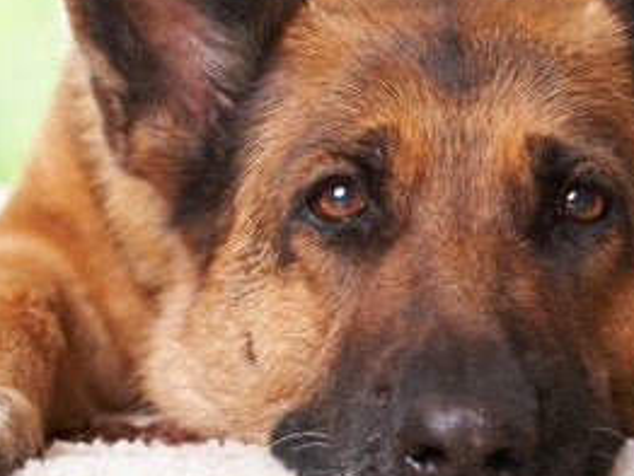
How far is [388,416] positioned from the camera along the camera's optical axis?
2.42 metres

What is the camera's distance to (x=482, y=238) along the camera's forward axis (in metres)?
2.60

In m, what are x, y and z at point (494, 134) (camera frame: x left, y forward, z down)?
(-0.19, 2.69, -0.11)

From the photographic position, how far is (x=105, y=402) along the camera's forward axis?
3303 millimetres

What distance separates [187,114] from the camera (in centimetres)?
305

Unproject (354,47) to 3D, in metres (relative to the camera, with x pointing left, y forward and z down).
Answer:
(-0.04, 2.87, -0.22)

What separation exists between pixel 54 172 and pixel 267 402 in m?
0.65

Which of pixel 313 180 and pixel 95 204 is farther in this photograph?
pixel 95 204

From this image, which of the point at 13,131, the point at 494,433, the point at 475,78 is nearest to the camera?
the point at 494,433

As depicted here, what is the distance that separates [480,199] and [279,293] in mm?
335

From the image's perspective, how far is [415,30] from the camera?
9.41ft

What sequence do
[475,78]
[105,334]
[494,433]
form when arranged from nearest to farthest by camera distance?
[494,433] < [475,78] < [105,334]

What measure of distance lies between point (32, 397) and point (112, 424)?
1.14 ft

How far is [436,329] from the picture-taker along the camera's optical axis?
2451 mm

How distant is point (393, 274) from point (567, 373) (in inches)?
8.5

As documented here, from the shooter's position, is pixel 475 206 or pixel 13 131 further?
pixel 13 131

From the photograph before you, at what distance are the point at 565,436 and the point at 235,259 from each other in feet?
2.11

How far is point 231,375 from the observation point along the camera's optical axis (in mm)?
2988

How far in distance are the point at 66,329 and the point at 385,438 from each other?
0.88 meters

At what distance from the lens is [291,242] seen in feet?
9.28

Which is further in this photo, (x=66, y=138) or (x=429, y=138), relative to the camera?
(x=66, y=138)

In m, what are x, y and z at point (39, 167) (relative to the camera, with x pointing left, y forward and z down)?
(0.38, 3.48, -0.10)

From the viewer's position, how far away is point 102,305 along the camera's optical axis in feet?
10.7
